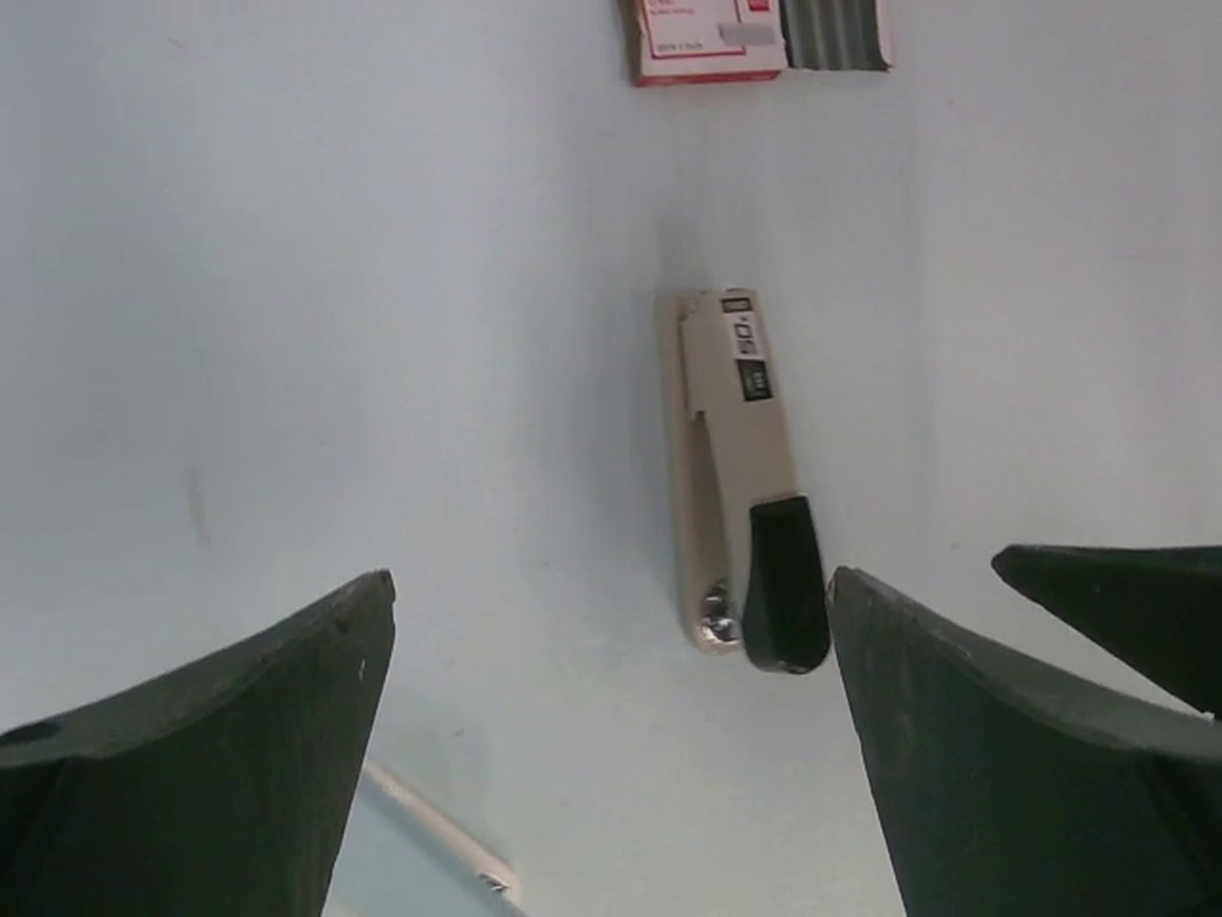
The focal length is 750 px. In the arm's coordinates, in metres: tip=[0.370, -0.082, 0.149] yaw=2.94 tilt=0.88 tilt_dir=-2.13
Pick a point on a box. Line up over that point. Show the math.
Box: pixel (694, 39)
Spot straight below the gripper: (468, 489)
Gap right in the image ≈ 0.088 m
Gap up in the image ≈ 0.170 m
Image right, in the arm's axes = (cos(yaw), sin(yaw)) = (cos(2.94), sin(2.94)) = (-0.980, 0.200)
Image up, in the arm's axes = (-sin(yaw), cos(yaw)) = (-0.200, -0.980)
Move = gap right × image right + gap up × image up = 0.088 × (-0.980, 0.200) + 0.170 × (-0.200, -0.980) = (-0.120, -0.149) m
New position = tip + move = (0.370, -0.082) + (-0.120, -0.149) = (0.250, -0.231) m
Length of the move = √((-0.120)² + (-0.149)²) = 0.191 m
Lined up already (within 0.02 m)? 0.191 ≥ 0.02, so no
